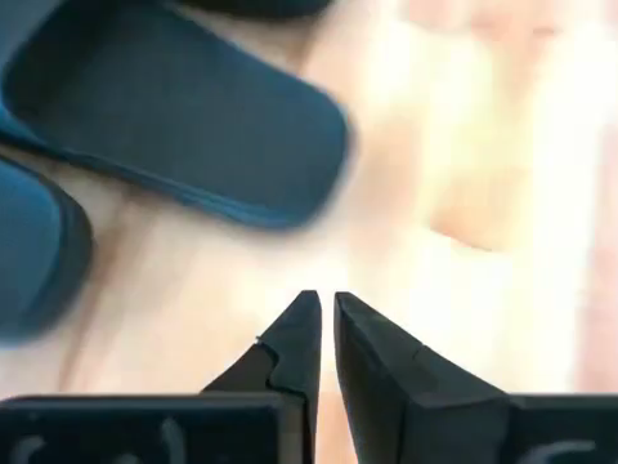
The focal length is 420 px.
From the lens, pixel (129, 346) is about 173 mm away.
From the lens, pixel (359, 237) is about 210 mm away.
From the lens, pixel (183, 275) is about 187 mm away.
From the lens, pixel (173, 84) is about 183 mm away.
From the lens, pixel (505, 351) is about 210 mm away.
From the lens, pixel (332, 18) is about 246 mm away.
